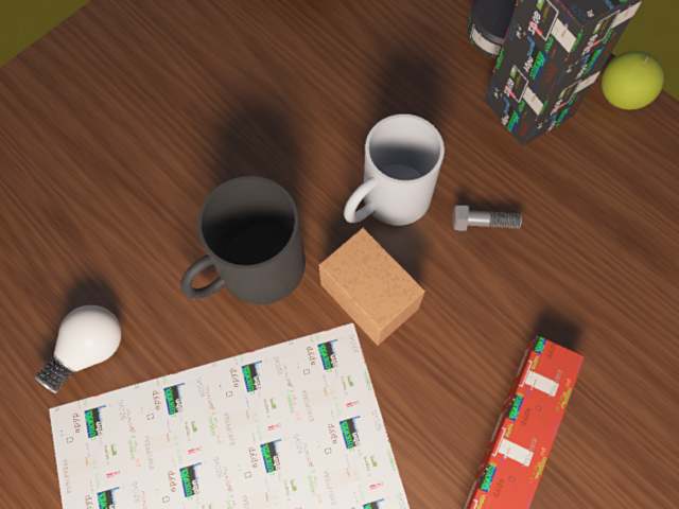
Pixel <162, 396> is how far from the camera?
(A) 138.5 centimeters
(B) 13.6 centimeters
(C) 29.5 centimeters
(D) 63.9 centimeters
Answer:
D
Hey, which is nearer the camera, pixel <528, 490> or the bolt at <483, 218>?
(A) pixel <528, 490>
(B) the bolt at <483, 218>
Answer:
A
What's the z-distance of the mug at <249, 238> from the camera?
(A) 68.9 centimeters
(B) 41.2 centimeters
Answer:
A
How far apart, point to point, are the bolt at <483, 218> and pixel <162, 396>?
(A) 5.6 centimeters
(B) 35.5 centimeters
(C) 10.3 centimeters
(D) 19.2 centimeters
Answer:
B
